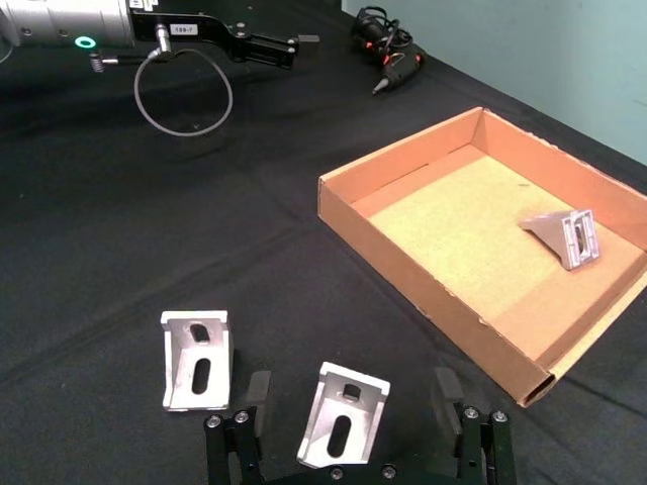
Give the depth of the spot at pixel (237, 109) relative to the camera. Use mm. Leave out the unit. 434
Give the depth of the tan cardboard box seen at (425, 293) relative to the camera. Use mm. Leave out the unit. 260
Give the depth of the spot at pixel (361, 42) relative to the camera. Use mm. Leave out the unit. 532
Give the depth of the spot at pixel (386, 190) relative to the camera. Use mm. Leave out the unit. 356
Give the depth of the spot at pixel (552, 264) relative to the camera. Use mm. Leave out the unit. 310
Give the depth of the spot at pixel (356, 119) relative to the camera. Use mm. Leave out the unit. 437
